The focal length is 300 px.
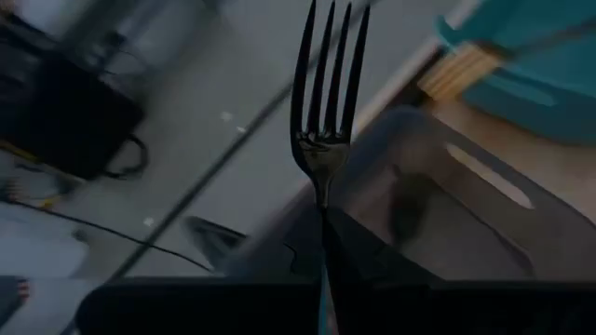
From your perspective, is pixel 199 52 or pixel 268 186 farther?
pixel 199 52

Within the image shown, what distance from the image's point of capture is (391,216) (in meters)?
0.245

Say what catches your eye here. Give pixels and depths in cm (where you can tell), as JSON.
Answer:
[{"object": "grey bin", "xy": [484, 214], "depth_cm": 22.0}, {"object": "fork", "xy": [323, 156]}]

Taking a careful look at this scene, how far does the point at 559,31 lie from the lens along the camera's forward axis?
0.250 m

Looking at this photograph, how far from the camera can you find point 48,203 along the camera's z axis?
6.980ft

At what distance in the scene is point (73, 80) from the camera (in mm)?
1642

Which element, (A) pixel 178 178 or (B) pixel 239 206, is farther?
(A) pixel 178 178

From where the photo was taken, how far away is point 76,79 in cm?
165.7

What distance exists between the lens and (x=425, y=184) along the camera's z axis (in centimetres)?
24.4

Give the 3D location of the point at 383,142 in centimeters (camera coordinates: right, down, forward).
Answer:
(5.9, -2.0, 21.3)

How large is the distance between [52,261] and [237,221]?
107.8cm

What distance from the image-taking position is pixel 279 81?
161.2cm

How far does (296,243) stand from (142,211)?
1813mm

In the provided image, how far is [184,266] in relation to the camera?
1380mm

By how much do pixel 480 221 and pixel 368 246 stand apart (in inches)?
7.37

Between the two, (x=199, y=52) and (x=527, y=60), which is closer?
(x=527, y=60)

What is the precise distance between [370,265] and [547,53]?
288 millimetres

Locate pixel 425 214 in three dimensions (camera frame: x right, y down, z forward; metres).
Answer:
(0.098, 0.035, 0.237)
